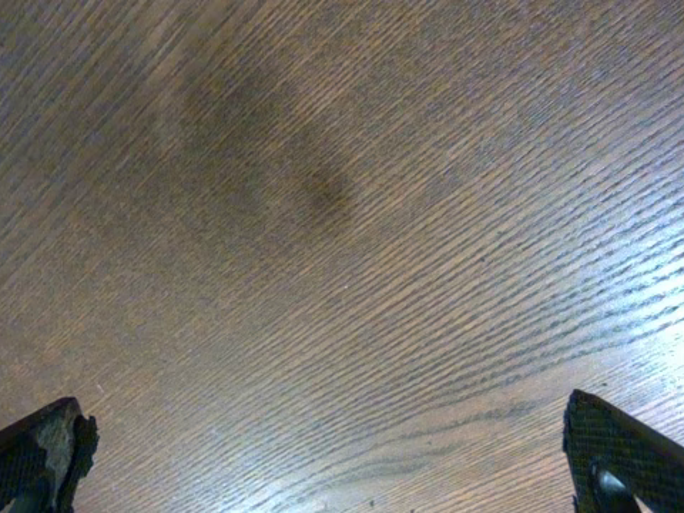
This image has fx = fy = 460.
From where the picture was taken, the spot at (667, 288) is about 0.16m away.
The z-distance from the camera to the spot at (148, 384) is 0.20m.
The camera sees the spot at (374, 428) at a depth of 0.19m.
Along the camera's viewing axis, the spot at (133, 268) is 0.18m out.
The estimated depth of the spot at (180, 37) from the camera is 0.15m.
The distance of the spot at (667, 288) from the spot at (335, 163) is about 0.12m.
